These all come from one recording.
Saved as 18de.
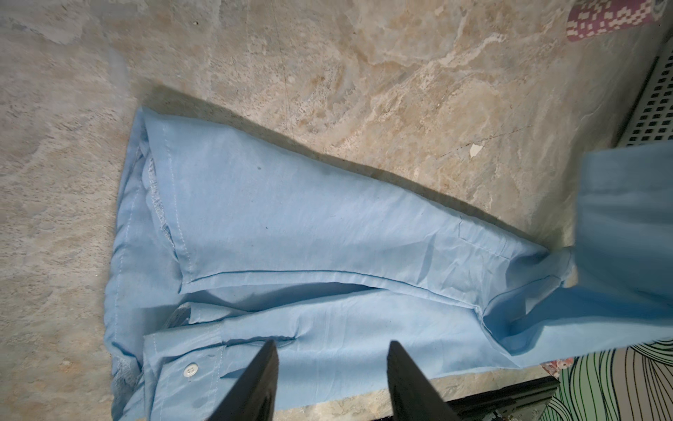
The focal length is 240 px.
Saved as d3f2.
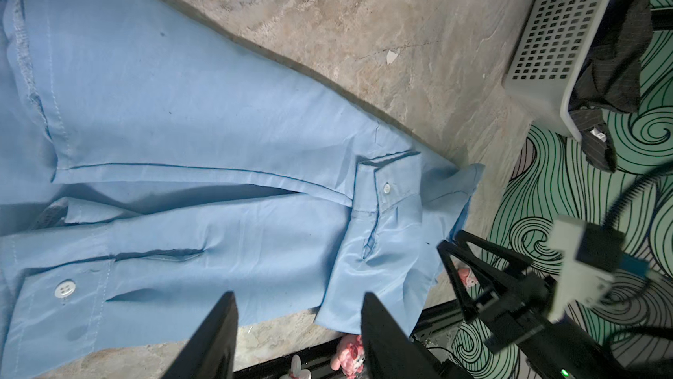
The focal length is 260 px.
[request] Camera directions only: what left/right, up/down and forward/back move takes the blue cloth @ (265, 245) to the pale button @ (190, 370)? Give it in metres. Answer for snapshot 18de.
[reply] left: 0.065, down: 0.104 and back: 0.004
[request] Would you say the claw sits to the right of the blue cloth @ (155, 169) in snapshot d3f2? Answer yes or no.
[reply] yes
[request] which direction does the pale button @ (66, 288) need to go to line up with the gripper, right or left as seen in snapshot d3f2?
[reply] right
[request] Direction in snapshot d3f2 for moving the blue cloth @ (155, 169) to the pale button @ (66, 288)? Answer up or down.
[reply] down
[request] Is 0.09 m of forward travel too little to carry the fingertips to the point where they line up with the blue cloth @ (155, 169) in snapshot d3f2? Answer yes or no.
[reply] yes
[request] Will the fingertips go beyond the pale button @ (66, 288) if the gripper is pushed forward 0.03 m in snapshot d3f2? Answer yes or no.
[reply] no
